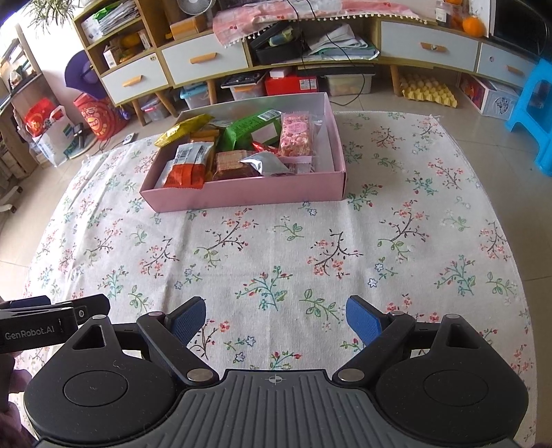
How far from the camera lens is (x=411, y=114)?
0.36 meters

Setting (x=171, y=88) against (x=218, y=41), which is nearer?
(x=218, y=41)

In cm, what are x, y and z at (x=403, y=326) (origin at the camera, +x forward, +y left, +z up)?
(7.8, -4.4, -3.1)

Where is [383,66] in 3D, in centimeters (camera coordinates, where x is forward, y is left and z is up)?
(88.4, -47.1, 75.9)

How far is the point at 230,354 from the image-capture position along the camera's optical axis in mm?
212

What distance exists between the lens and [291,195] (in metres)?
0.29

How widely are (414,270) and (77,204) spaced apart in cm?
55.1

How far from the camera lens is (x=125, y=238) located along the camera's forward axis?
12.11 inches

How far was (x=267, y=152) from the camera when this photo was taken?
26.3cm

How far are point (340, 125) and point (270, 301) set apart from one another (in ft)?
0.94

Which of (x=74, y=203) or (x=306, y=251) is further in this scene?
(x=74, y=203)

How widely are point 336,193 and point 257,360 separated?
0.19 metres

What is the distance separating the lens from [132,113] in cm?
116.0

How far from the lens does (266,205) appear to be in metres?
0.30

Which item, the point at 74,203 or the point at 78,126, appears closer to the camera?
the point at 74,203

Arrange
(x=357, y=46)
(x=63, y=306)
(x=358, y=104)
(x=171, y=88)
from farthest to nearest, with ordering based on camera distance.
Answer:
(x=171, y=88) → (x=358, y=104) → (x=357, y=46) → (x=63, y=306)

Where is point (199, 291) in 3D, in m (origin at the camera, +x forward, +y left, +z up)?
(0.251, 0.079, -0.054)

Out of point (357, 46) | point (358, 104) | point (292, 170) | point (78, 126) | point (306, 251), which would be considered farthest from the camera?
point (78, 126)

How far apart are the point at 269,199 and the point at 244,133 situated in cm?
10.0

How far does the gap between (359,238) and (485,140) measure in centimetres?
99.5

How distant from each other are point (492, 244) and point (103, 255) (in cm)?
49.0

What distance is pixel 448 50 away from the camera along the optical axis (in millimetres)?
657

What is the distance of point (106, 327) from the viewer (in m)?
0.07
